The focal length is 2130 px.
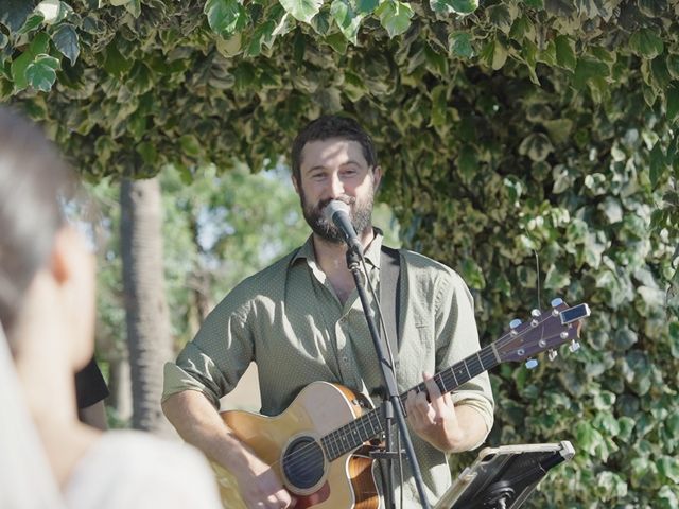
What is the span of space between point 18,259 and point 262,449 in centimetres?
493

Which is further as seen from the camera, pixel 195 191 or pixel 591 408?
pixel 195 191

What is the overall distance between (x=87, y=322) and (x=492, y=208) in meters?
6.82

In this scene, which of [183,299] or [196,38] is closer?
[196,38]

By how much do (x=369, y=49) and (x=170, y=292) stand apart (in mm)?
25902

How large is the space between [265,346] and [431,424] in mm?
981

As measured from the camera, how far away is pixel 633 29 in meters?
6.62

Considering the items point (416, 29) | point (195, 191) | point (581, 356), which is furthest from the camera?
point (195, 191)

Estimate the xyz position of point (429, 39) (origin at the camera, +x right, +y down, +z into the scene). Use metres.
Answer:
(0.29, -0.70, 6.94)

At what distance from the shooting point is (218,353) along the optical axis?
7.11 m

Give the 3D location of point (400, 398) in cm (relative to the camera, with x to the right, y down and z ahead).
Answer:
(18, 43, 643)

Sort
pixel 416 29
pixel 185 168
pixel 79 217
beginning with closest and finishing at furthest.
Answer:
pixel 79 217 < pixel 416 29 < pixel 185 168

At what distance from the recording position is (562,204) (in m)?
8.67

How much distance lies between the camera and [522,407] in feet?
29.1

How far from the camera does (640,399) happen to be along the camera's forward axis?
864 cm

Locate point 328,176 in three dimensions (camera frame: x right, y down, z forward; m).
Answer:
(-0.04, -0.26, 7.06)

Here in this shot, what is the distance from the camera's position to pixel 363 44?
8029 mm

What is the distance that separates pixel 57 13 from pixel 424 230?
358 centimetres

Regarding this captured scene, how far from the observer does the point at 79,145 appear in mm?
9825

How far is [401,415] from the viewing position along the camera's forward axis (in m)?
6.00

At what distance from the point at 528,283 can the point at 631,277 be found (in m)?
0.43

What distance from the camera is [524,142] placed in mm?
8759

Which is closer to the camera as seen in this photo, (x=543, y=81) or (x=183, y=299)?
(x=543, y=81)
